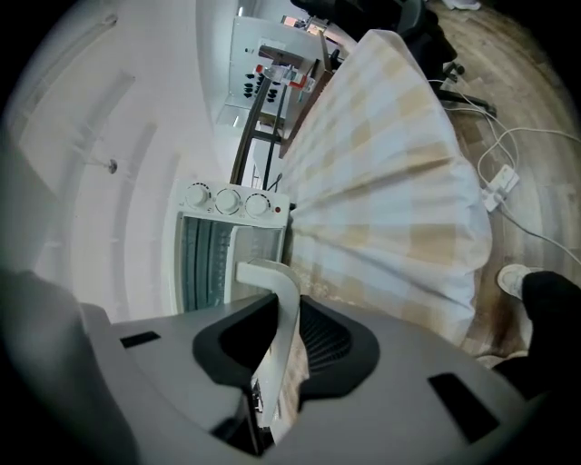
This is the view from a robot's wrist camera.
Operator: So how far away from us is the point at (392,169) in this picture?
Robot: 96 mm.
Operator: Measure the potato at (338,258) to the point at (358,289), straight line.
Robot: No potato visible.
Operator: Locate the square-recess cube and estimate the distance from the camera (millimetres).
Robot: Not in view.
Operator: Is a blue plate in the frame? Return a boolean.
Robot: False
